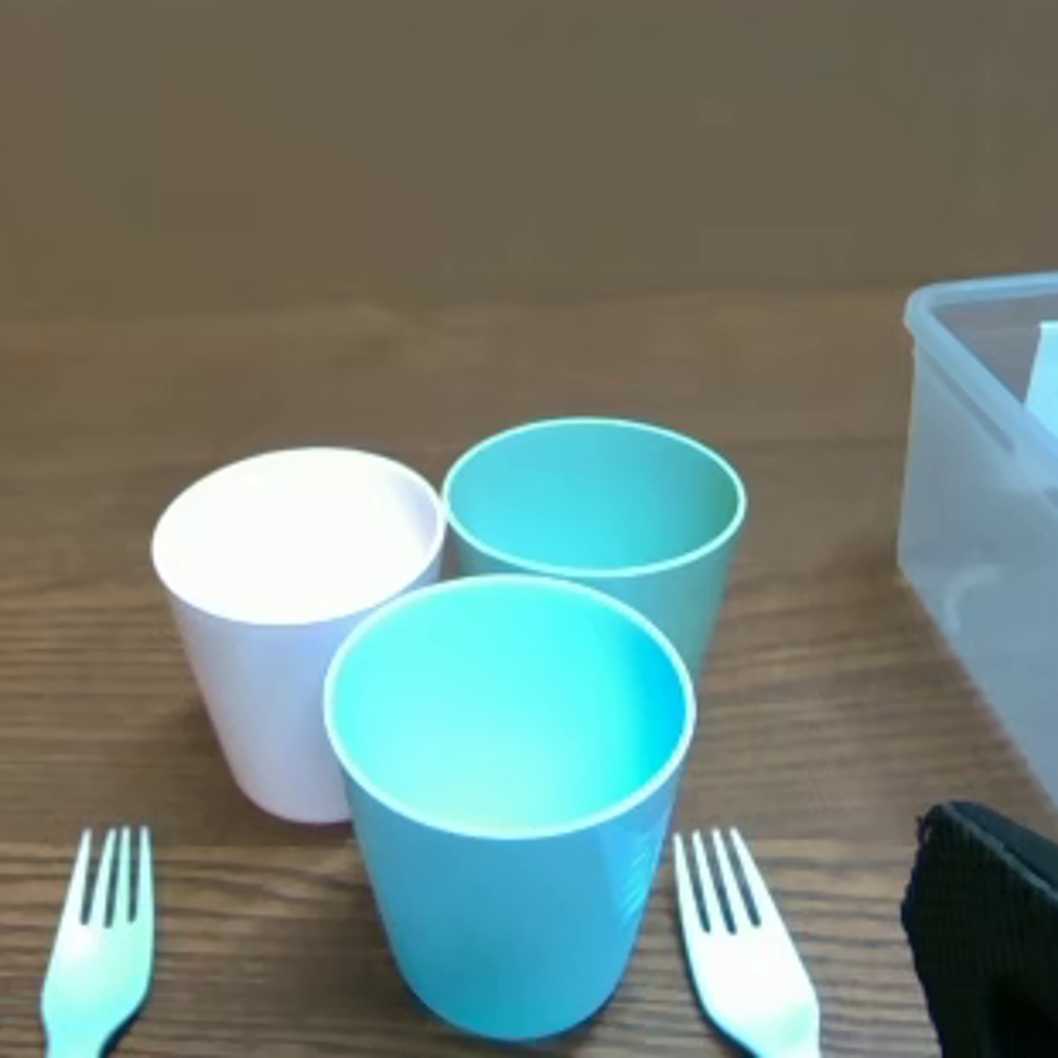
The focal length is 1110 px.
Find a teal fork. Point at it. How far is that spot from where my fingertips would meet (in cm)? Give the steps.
Where the fingertips would meet: at (365, 840), depth ≈ 9.5 cm
Teal fork: at (104, 940), depth ≈ 27.4 cm
Forward = object depth − fingertip depth = 27.4 − 9.5 = 17.9 cm
Right of the fingertips ≈ -6.7 cm
Down from the fingertips ≈ 8.9 cm
Distance = √(forward² + right² + down²) = √(17.9² + (-6.7)² + 8.9²) = 21.1 cm
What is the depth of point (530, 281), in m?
0.611
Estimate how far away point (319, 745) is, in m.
0.279
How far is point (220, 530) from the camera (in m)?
0.303
